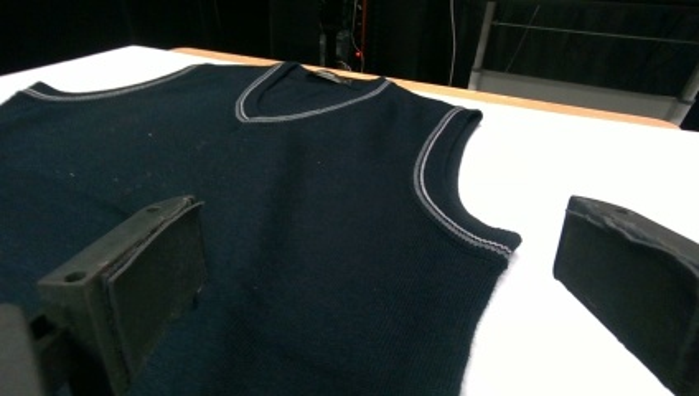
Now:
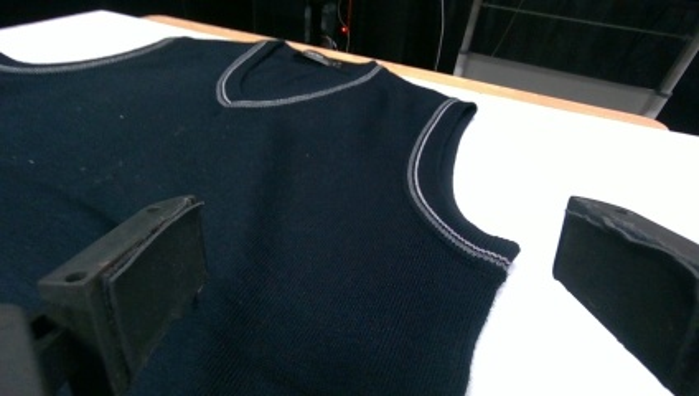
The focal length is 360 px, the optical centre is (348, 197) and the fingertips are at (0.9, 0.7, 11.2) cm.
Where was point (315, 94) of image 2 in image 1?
[327, 109]
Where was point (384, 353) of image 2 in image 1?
[387, 330]
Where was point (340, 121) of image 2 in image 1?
[350, 131]
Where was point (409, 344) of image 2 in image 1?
[411, 322]
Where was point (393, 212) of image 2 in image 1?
[399, 209]
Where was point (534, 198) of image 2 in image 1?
[538, 195]
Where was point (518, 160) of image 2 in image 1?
[523, 162]
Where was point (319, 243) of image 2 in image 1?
[328, 237]
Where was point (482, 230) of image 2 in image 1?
[484, 223]
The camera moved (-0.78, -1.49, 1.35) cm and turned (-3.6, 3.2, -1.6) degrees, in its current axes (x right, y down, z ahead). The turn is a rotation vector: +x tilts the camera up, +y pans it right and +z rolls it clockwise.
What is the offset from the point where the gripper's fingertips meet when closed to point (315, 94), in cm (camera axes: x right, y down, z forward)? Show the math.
In image 1: (327, 109)
Lens distortion: small
Without the rotation = (327, 109) rotated by (3.6, -3.2, 1.6) degrees = (309, 83)
Shift in y = 83 − 94 = -11 px
Pixels from centre = 83 − 197 = -114 px
Depth = (focal length × move down − pixels from centre × move ahead) ÷ shift = (360 × (-1.49) − (-114) × 1.35) ÷ (-11) = (-536.4 − (-153.9)) ÷ (-11) = -382.5 ÷ (-11) = 34.8 cm
Right of the camera = (x − centre x) × depth ÷ focal length = (315 − 348) × 34.8 ÷ 360 = -3.2 cm
Down from the camera = (y − centre y) × depth ÷ focal length = (94 − 197) × 34.8 ÷ 360 = -10.0 cm
Offset = (right, down, depth) − fingertips = (-3.2, -10.0, 34.8) − (0.9, 0.7, 11.2) = (-4.1, -10.7, 23.6) cm
Would closing now pinch that exact spot? no
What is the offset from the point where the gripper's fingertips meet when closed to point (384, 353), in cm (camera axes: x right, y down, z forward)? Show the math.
In image 1: (387, 330)
Lens distortion: small
Without the rotation = (387, 330) rotated by (3.6, -3.2, 1.6) degrees = (363, 305)
Shift in y = 305 − 353 = -48 px
Pixels from centre = 305 − 197 = 108 px
Depth = (focal length × move down − pixels from centre × move ahead) ÷ shift = (360 × (-1.49) − 108 × 1.35) ÷ (-48) = (-536.4 − 145.8) ÷ (-48) = -682.2 ÷ (-48) = 14.2 cm
Right of the camera = (x − centre x) × depth ÷ focal length = (384 − 348) × 14.2 ÷ 360 = 1.4 cm
Down from the camera = (y − centre y) × depth ÷ focal length = (353 − 197) × 14.2 ÷ 360 = 6.2 cm
Offset = (right, down, depth) − fingertips = (1.4, 6.2, 14.2) − (0.9, 0.7, 11.2) = (0.5, 5.5, 3.0) cm
Would closing now pinch that exact spot? no
